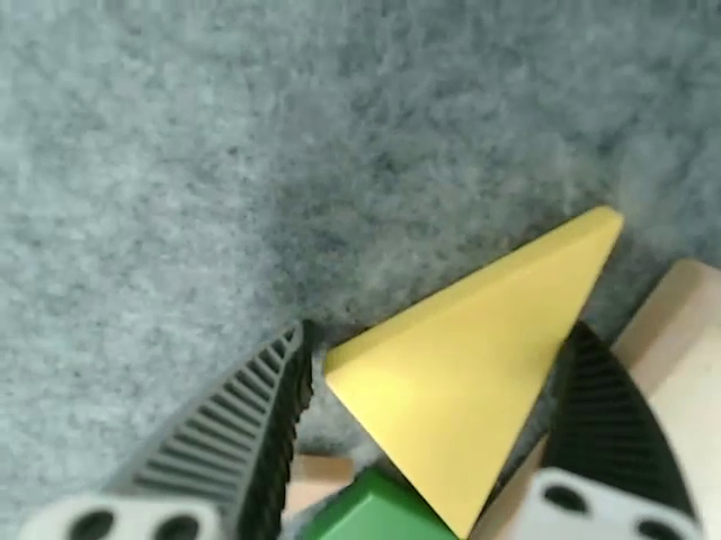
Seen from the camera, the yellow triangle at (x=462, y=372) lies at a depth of 12.1 centimetres.
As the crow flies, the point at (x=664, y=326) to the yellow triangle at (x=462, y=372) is 4.6 centimetres.
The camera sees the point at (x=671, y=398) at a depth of 11.8 centimetres.
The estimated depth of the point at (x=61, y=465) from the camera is 14.1 centimetres.
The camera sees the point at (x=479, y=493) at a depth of 14.1 centimetres.
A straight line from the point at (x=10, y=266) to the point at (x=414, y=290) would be 9.2 centimetres long.
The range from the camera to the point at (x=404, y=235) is 11.6 centimetres.
